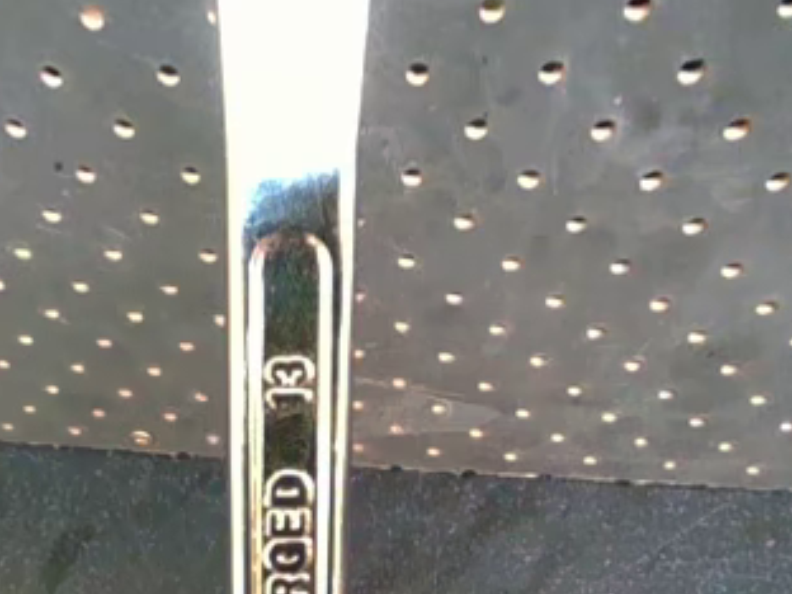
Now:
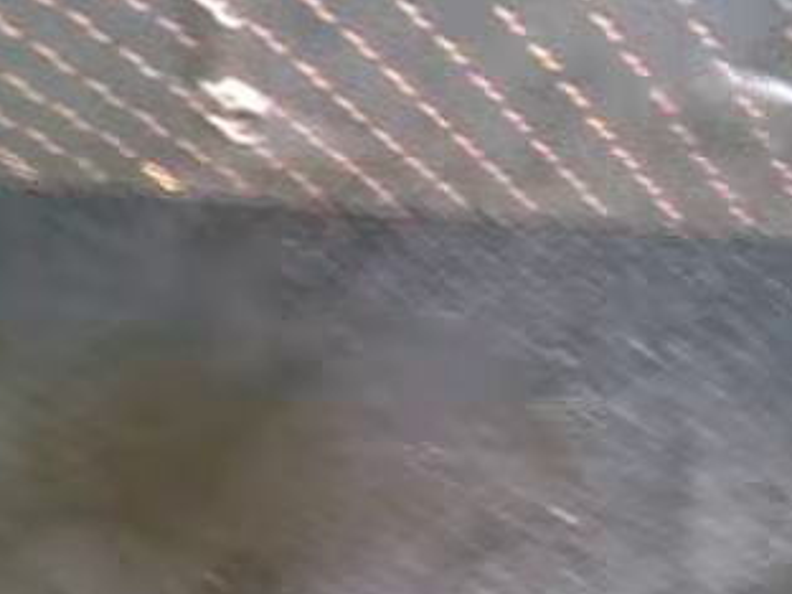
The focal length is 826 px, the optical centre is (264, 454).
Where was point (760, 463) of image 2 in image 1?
out of view
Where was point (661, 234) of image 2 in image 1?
out of view
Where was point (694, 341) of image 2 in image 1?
out of view
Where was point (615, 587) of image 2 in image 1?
out of view
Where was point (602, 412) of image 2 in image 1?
out of view
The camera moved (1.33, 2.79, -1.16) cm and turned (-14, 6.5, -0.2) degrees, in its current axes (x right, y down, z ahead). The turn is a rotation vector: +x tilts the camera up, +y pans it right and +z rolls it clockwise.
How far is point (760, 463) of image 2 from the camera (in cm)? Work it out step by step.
Same point in image 1: out of view, so can't triangulate
Depth by eye ≈ 28.5 cm
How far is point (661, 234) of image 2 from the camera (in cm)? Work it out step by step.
Same point in image 1: out of view, so can't triangulate
Depth by eye ≈ 30.1 cm
